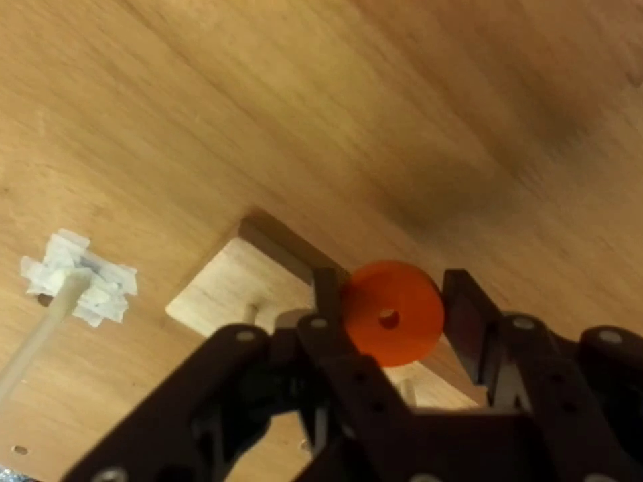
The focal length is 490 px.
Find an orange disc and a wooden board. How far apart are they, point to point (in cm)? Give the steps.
Orange disc: at (388, 293), depth ≈ 15.8 cm
Wooden board: at (483, 136), depth ≈ 16.7 cm
Difference across the image ≈ 6.3 cm
Depth difference = 16.7 − 15.8 = 0.9 cm
Straight-line distance = √(difference across the image² + depth difference²) = √(6.3² + 0.9²) = 6.4 cm
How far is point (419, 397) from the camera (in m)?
0.23
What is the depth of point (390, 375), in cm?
22.6
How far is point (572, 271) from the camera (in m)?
0.20
